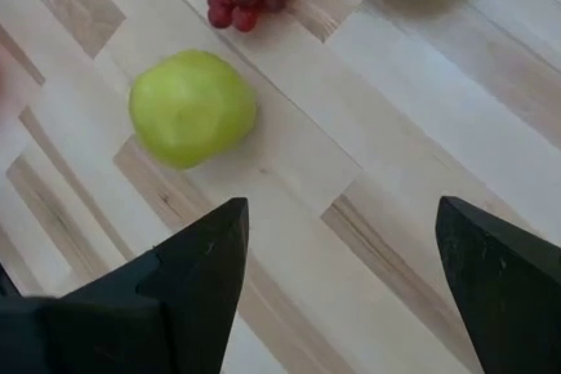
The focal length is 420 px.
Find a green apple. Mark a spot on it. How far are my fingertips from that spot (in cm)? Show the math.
Where the fingertips would meet: at (347, 217), depth ~ 10.9 cm
Green apple: at (194, 105), depth ~ 24.6 cm
Ahead = object depth - fingertip depth = 24.6 - 10.9 = 13.7 cm
Right of the fingertips ~ -7.6 cm
Down from the fingertips ~ -4.2 cm
Straight-line distance = sqrt(ahead**2 + right**2 + down**2) = sqrt(13.7**2 + (-7.6)**2 + (-4.2)**2) = 16.2 cm
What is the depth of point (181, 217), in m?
0.32
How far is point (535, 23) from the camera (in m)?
0.25
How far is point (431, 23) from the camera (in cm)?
27.2
